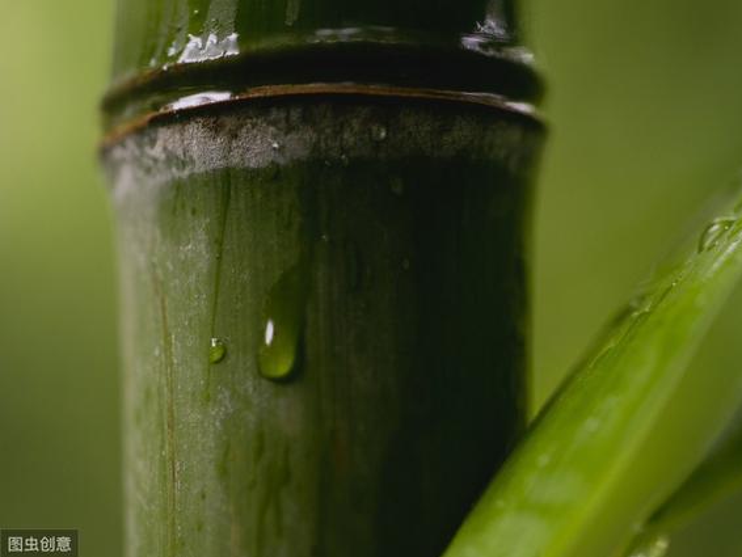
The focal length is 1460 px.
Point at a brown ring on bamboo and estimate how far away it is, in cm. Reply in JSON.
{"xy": [320, 92], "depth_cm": 13.2}
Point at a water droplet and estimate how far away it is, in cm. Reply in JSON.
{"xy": [282, 325], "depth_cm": 13.5}
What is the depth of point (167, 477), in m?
0.142
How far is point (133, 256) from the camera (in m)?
0.148
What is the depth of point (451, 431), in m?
0.141
